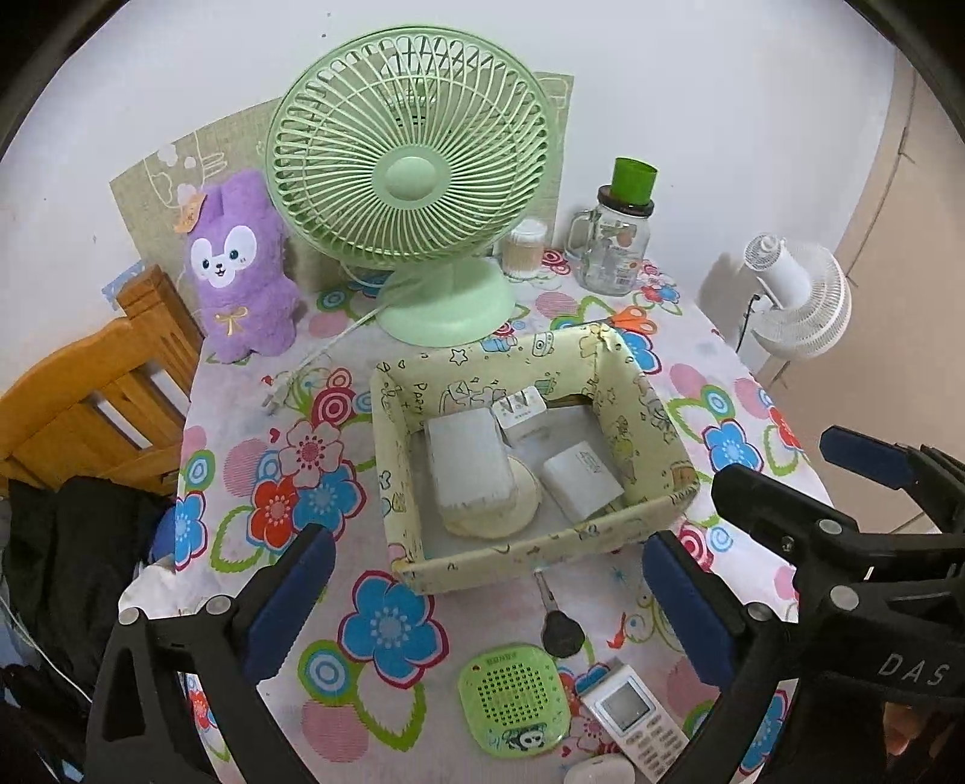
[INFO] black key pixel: (561, 631)
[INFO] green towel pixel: Not in the image.
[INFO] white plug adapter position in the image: (522, 410)
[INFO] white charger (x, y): (582, 480)
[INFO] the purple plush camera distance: 314 mm.
